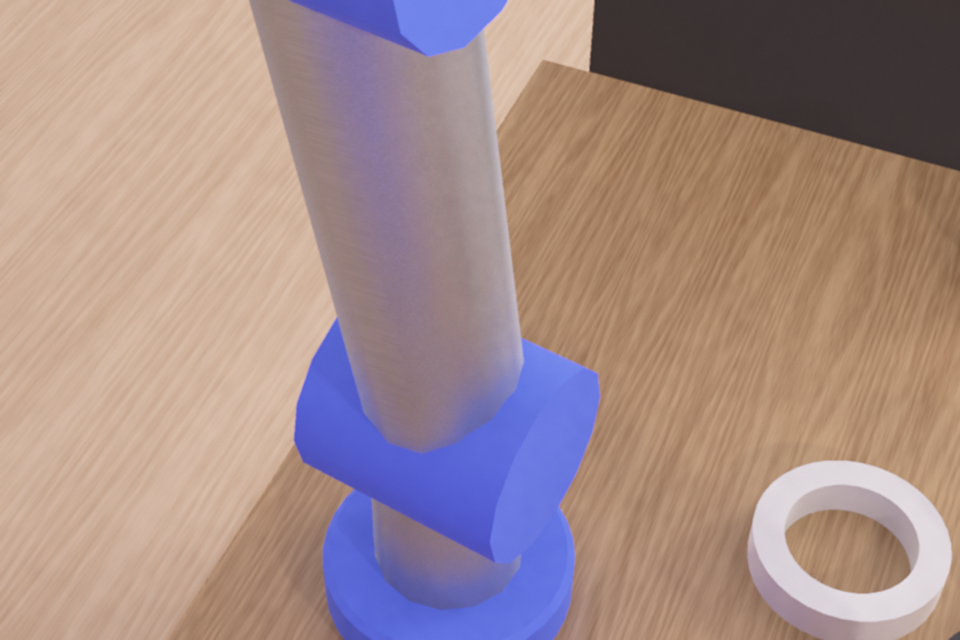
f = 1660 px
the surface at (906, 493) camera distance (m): 0.964
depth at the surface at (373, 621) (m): 0.886
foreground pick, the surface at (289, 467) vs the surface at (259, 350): surface at (289, 467)
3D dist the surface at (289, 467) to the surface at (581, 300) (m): 0.231
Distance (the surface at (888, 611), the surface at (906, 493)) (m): 0.085
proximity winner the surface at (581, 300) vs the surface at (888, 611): surface at (888, 611)
